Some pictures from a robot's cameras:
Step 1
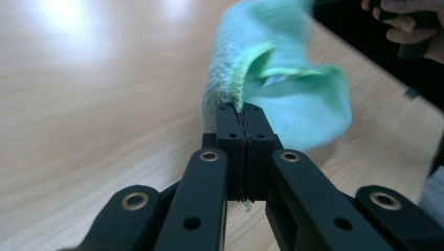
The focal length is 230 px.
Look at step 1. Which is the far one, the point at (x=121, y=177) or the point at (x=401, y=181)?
The point at (x=401, y=181)
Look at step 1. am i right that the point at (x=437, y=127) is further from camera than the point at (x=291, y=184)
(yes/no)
Yes
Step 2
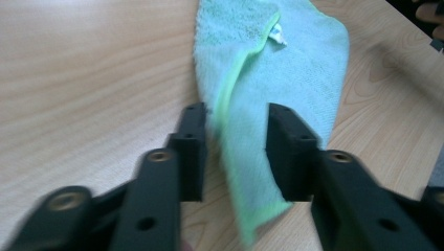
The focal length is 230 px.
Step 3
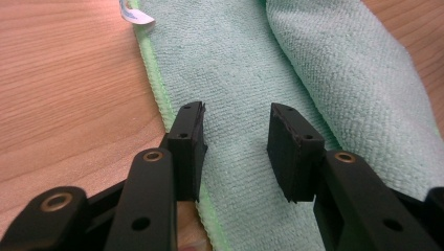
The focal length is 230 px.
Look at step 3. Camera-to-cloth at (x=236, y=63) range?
5.1 inches
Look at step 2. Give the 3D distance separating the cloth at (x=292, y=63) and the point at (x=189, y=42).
3.7 inches
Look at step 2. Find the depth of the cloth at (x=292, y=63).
8.2 inches
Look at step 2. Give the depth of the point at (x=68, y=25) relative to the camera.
6.2 inches
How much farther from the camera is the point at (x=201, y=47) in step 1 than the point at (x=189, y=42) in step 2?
5.8 inches
